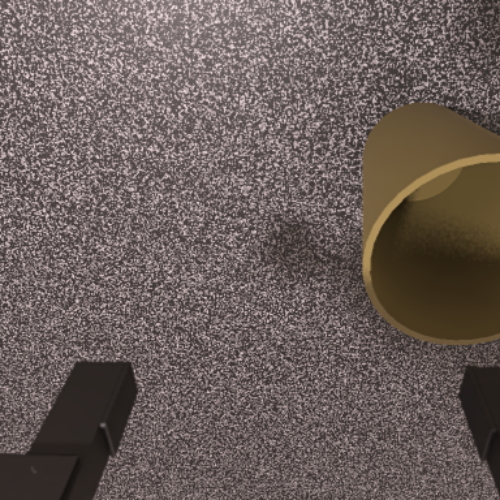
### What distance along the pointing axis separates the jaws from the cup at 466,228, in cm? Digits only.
14

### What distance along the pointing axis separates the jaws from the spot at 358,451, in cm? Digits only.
18

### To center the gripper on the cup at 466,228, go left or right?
right

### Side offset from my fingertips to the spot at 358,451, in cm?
right 5

